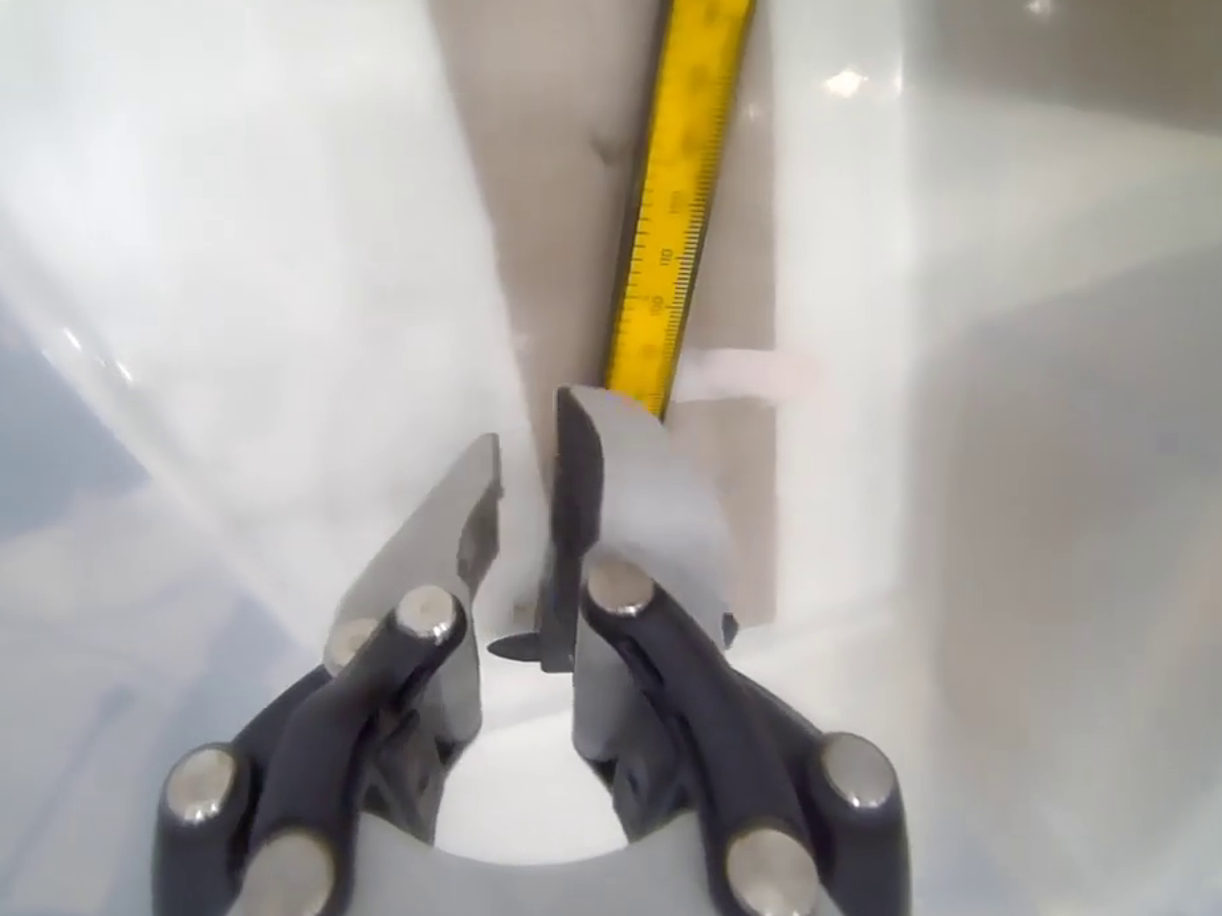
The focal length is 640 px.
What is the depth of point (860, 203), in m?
0.131
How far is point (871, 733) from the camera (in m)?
0.252
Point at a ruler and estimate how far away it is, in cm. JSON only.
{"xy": [687, 108], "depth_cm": 10.9}
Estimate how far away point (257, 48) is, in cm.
10.5
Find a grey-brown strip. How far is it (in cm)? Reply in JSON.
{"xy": [510, 41], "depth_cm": 10.8}
